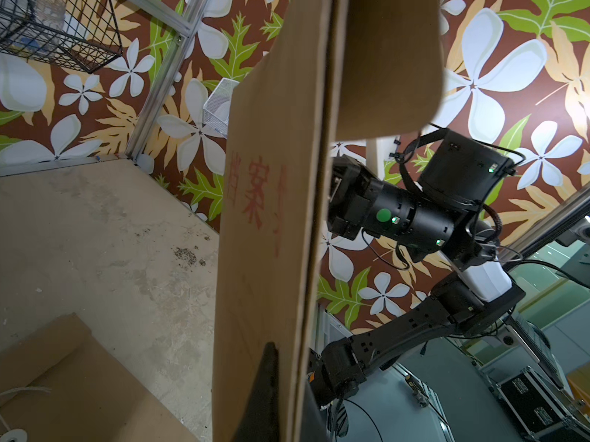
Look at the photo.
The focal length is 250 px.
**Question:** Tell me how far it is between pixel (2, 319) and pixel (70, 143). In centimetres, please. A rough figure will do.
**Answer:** 43 cm

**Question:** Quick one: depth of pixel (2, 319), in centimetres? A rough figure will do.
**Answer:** 31 cm

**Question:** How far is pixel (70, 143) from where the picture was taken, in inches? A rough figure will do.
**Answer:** 23 in

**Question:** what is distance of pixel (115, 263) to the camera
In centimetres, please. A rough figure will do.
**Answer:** 47 cm

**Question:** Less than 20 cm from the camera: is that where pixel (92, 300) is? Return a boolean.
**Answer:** false

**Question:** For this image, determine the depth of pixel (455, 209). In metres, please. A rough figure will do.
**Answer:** 0.27 m

